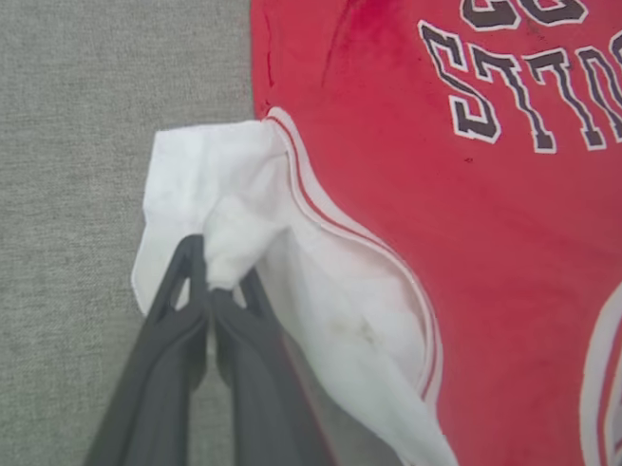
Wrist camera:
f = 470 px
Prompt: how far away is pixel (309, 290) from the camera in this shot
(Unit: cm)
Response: Around 13 centimeters.

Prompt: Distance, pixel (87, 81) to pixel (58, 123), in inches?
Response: Around 1 inch.

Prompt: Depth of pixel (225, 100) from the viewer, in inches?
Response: Around 8 inches.

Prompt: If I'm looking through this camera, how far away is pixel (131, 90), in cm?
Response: Around 19 centimeters.

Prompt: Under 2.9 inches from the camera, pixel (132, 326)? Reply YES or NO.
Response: NO.

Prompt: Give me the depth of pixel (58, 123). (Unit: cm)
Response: Around 18 centimeters.

